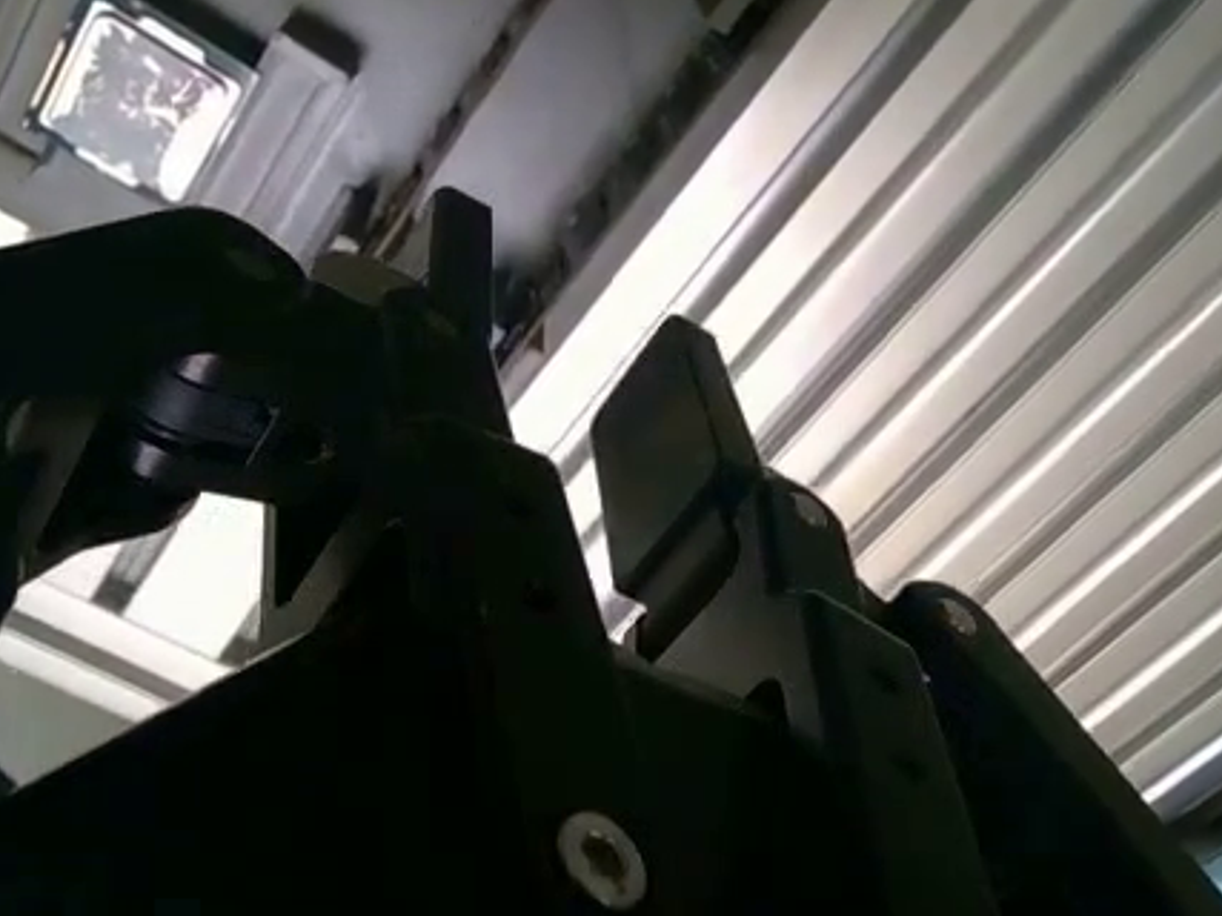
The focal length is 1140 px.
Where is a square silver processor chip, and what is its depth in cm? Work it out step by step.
Pixel: (141, 98)
Opposite edges: (60, 56), (219, 142)
Apparent span = √((219 - 60)² + (142 - 56)²) = 181 px
True span ≈ 3.5 cm
Depth = focal length × true span / apparent span = 1140 × 3.5 / 181 = 22.0 cm
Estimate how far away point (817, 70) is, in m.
0.239
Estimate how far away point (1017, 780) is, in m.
0.096
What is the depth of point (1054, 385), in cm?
27.6
